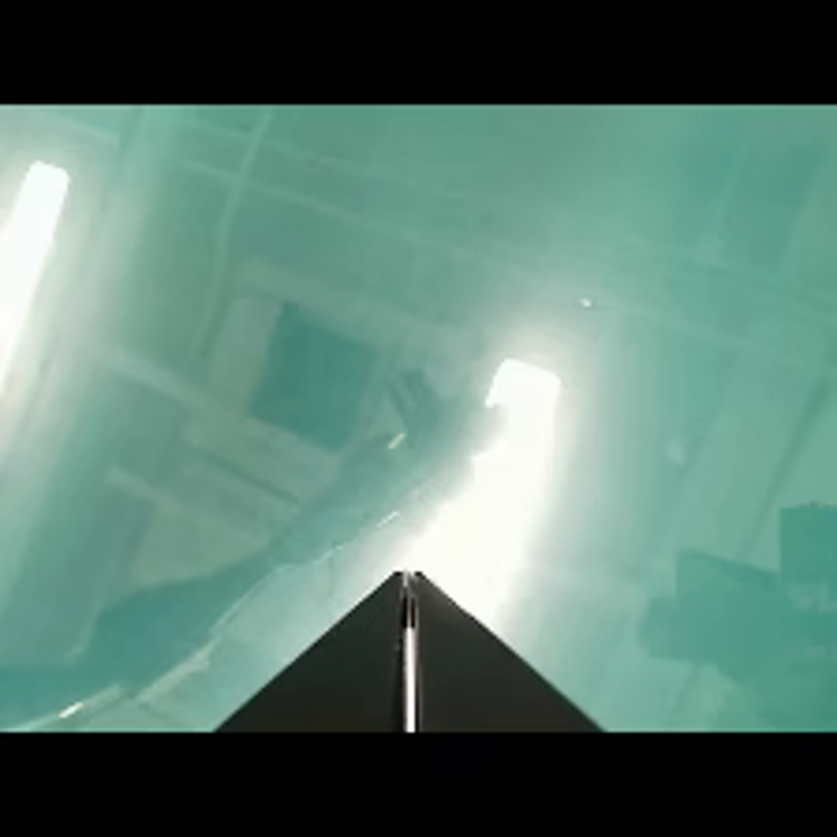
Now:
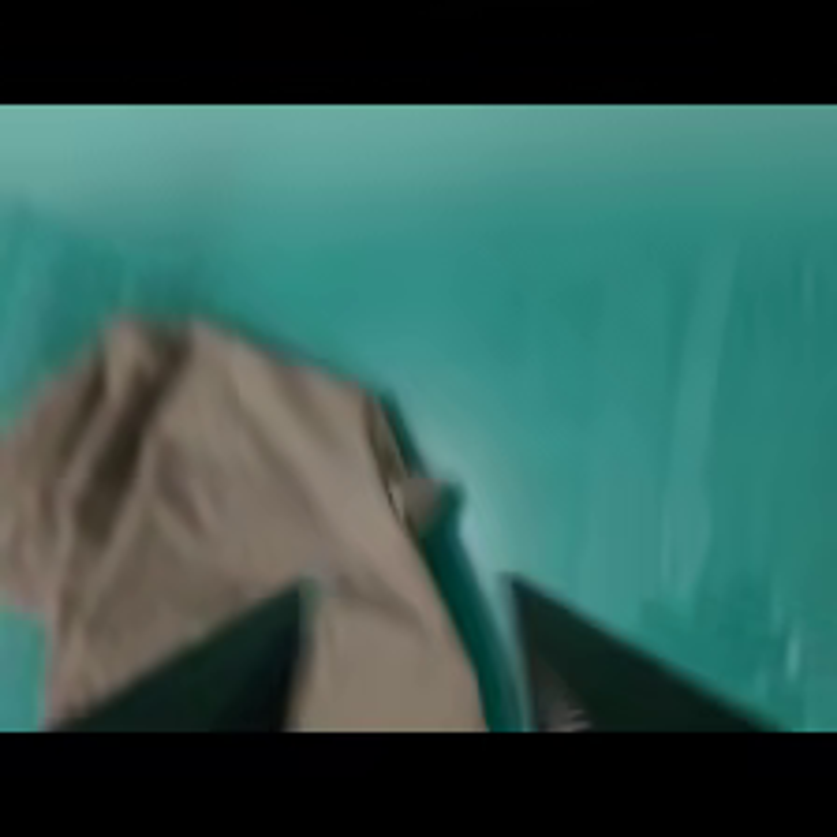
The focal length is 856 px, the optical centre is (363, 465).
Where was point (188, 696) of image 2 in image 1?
on the gripper
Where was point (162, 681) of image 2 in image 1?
on the gripper
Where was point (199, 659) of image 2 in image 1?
on the gripper
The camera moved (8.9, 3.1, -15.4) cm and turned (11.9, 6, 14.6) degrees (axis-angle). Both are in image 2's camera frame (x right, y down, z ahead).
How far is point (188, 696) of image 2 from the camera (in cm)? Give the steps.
In image 1: it moves with the camera, so can't triangulate
Depth by eye ≈ 13.6 cm
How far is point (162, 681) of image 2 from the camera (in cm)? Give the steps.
In image 1: it moves with the camera, so can't triangulate
Depth by eye ≈ 14.2 cm
